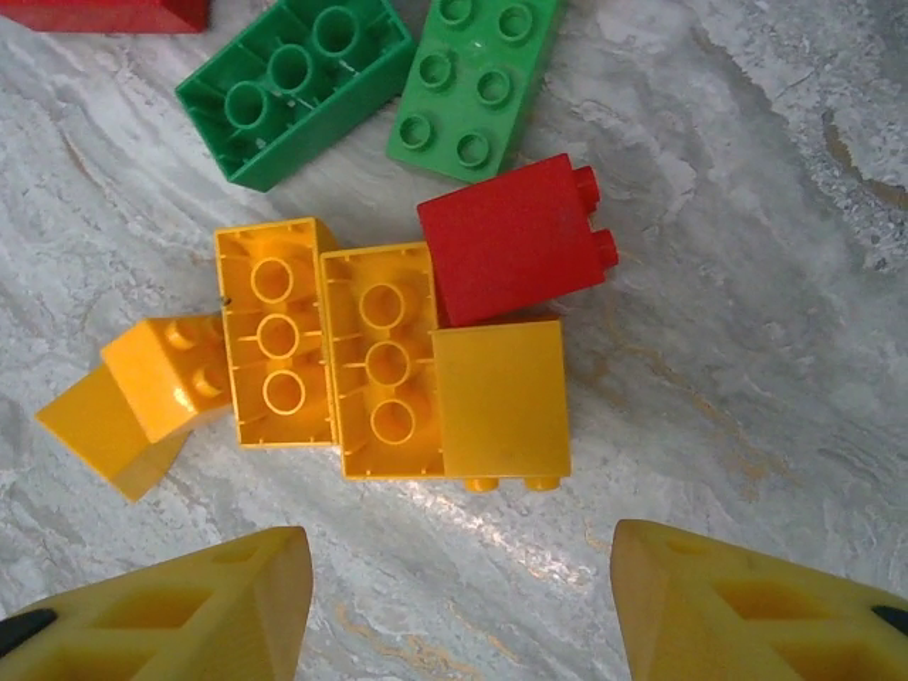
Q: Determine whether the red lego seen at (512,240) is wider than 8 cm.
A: no
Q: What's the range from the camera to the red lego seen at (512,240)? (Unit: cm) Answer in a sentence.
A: The distance between the lens and the red lego seen at (512,240) is 13.2 cm.
